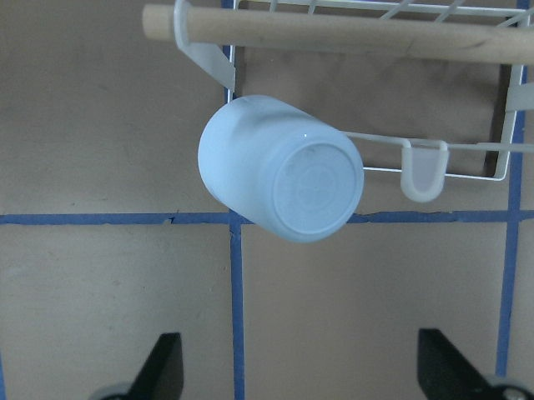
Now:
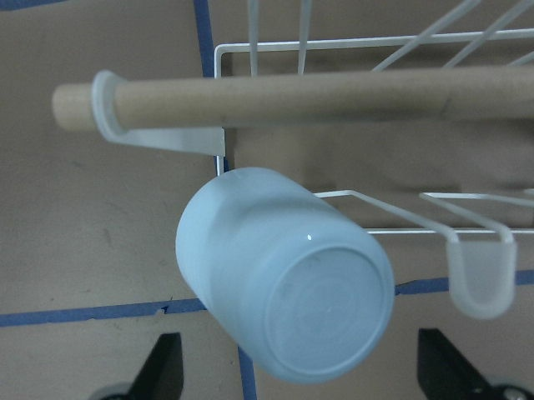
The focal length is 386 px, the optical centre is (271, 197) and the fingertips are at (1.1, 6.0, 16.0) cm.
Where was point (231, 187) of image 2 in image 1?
[248, 104]
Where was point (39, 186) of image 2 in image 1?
[68, 103]
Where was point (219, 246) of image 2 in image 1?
[240, 143]
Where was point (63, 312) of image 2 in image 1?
[82, 215]
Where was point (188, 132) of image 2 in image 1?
[215, 60]
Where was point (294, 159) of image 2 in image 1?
[293, 99]
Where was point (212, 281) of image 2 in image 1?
[233, 167]
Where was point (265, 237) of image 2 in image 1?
[276, 134]
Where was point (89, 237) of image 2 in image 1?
[109, 153]
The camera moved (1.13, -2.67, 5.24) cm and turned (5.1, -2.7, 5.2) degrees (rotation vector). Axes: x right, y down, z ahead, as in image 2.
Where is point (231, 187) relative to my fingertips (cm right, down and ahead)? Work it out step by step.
Same point in image 1: (248, 104)
Lens distortion: small
With the camera's turn undone = (248, 104) rotated by (-5.1, 2.7, -5.2) degrees = (260, 141)
Shift in y = 141 - 187 = -46 px
Pixels from centre = 141 - 197 = -56 px
Depth = (focal length * move down - pixels from centre * move ahead) / shift = (386 * (-2.67) - (-56) * 5.24) / (-46) = (-1030.62 - (-293.44)) / (-46) = -737.18 / (-46) = 16.0 cm
Right of the camera = (x - centre x) * depth / focal length = (231 - 271) * 16.0 / 386 = -1.7 cm
Down from the camera = (y - centre y) * depth / focal length = (187 - 197) * 16.0 / 386 = -0.4 cm
From the fingertips = (right, down, depth) - fingertips = (-1.7, -0.4, 16.0) - (1.1, 6.0, 16.0) = (-2.8, -6.4, 0.0) cm
Between the fingers? no
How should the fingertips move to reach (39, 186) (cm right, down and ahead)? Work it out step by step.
Same point in image 1: (68, 103)
Lens distortion: small
With the camera's turn undone = (68, 103) rotated by (-5.1, 2.7, -5.2) degrees = (88, 158)
Shift in x = 88 - 39 = 49 px
Pixels from centre = 88 - 271 = -183 px
Depth = (focal length * move right - pixels from centre * move ahead) / shift = (386 * 1.13 - (-183) * 5.24) / 49 = (436.18 - (-958.92)) / 49 = 1395.1 / 49 = 28.5 cm
Right of the camera = (x - centre x) * depth / focal length = (39 - 271) * 28.5 / 386 = -17.1 cm
Down from the camera = (y - centre y) * depth / focal length = (186 - 197) * 28.5 / 386 = -0.8 cm
From the fingertips = (right, down, depth) - fingertips = (-17.1, -0.8, 28.5) - (1.1, 6.0, 16.0) = (-18.2, -6.8, 12.5) cm
Between the fingers? no
